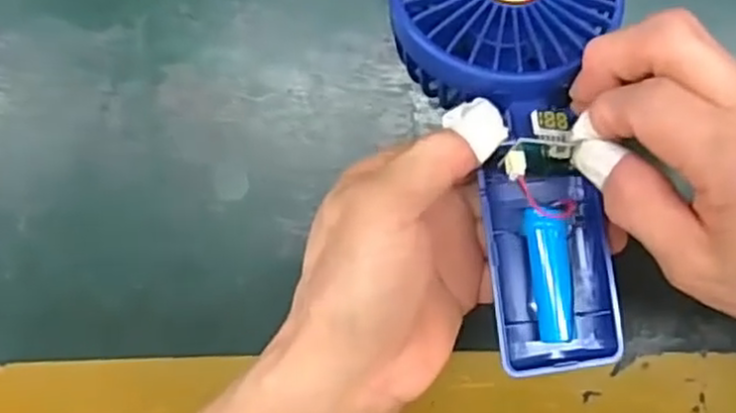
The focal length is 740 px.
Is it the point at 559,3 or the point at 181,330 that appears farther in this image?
the point at 181,330

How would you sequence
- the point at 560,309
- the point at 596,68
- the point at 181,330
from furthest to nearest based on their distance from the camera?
the point at 181,330 → the point at 560,309 → the point at 596,68

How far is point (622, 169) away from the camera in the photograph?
228 mm

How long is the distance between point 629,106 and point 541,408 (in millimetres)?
174

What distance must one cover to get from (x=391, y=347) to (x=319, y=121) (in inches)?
5.18

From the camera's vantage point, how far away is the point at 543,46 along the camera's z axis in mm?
256

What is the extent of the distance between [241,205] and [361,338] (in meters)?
0.131

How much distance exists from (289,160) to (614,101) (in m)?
0.161

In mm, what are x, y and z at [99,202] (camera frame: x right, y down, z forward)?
(-111, -1, 350)

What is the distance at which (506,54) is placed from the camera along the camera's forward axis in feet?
0.834

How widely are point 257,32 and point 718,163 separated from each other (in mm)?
212

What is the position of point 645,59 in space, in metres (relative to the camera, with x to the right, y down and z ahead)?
(0.085, -0.045, 0.216)

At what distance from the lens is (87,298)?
1.162 ft

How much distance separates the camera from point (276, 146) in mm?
340

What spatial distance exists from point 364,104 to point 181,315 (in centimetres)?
12.3

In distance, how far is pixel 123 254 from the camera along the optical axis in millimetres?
350

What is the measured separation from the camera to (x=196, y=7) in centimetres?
33.9

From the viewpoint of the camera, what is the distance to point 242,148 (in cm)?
34.2

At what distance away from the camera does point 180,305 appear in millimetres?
345

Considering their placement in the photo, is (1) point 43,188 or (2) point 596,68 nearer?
(2) point 596,68

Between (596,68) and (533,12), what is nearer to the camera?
(596,68)

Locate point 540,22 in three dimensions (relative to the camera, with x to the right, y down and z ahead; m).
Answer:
(0.063, -0.067, 0.261)

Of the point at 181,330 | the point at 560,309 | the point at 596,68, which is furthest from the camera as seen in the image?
the point at 181,330
